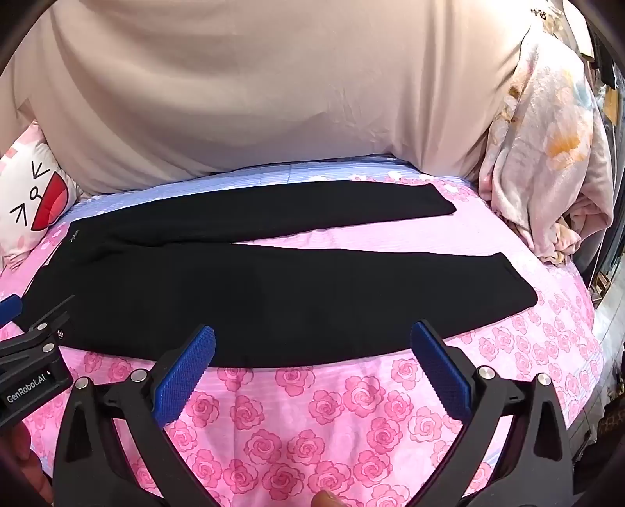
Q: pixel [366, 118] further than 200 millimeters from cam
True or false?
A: True
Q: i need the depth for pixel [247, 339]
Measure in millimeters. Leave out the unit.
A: 220
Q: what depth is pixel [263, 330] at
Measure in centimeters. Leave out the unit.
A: 22.9
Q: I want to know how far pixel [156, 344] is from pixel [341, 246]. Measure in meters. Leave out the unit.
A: 0.273
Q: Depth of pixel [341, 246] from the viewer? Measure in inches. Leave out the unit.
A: 13.6
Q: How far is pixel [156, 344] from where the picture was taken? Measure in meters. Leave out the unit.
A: 0.202
